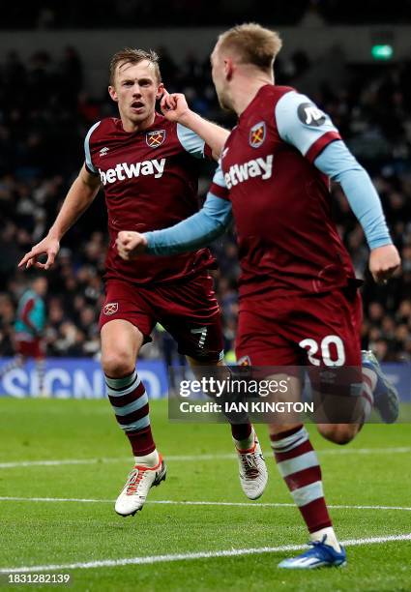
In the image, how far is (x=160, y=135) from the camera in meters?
15.6

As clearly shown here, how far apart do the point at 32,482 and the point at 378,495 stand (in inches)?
122

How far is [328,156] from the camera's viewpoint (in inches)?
426

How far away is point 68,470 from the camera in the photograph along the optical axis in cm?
2136

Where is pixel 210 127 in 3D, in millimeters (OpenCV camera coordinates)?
(28, -971, 14062)

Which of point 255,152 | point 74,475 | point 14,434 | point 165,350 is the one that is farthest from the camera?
point 165,350

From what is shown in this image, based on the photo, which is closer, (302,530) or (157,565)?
(157,565)

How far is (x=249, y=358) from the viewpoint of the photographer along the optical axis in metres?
11.3

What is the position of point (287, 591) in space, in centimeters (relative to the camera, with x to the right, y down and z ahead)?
(34, 121, 999)

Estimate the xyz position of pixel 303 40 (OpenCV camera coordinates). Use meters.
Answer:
(2.63, -6.88, 65.75)

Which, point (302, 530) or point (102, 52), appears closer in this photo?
point (302, 530)

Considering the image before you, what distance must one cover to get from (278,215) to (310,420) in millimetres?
1495

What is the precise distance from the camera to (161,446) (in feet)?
87.9

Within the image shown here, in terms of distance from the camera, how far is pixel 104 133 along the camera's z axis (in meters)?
15.9

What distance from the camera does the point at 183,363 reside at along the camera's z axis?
4619 cm

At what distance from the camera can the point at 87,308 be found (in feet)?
160

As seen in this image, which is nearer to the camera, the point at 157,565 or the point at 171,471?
the point at 157,565

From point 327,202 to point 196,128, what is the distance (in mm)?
2786

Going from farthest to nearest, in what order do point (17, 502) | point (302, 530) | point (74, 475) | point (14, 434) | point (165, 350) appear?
point (165, 350) > point (14, 434) > point (74, 475) > point (17, 502) > point (302, 530)

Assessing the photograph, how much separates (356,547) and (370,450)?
1346 cm

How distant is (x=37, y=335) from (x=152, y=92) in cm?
3069

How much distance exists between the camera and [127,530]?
45.8 ft

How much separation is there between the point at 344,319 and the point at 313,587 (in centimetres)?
166
